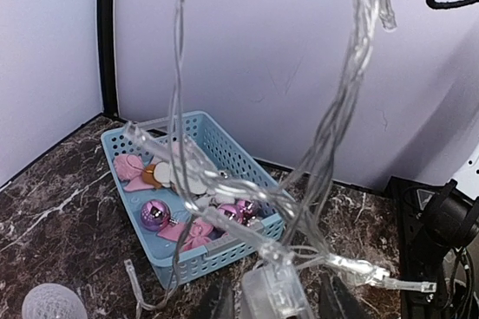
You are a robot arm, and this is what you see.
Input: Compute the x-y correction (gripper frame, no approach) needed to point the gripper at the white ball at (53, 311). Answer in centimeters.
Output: To center the white ball at (53, 311) on the tool axis, the gripper moves 27.3 cm to the left and 21.9 cm down.
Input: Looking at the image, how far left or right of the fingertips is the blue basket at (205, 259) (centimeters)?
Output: 8.2 cm to the left to line up with the blue basket at (205, 259).
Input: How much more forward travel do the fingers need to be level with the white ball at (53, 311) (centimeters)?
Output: That'd be 7.7 cm.
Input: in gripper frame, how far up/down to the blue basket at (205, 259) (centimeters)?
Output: The up/down move of the end effector in its own frame that lines it up with the blue basket at (205, 259) is 18.8 cm down.
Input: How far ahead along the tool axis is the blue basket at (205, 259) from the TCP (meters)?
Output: 0.178 m forward.
